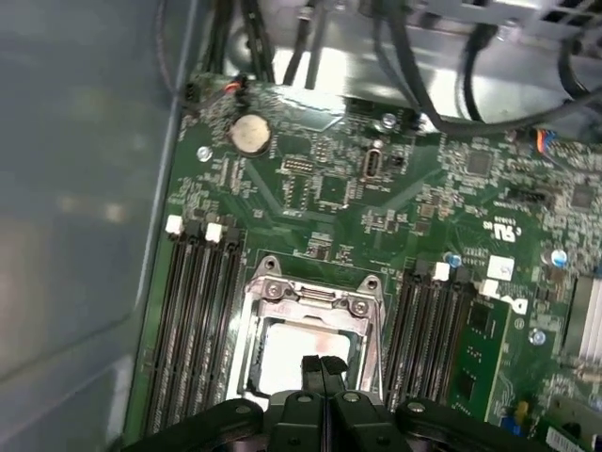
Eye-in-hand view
So how far away from us is the cpu cover at x=315, y=299 in this picture?
19.6 centimetres
How far is the cpu cover at x=315, y=299 to the round coin battery at x=251, y=132?
9.4 centimetres
Let me know the depth of the round coin battery at x=251, y=132.
19.6 centimetres
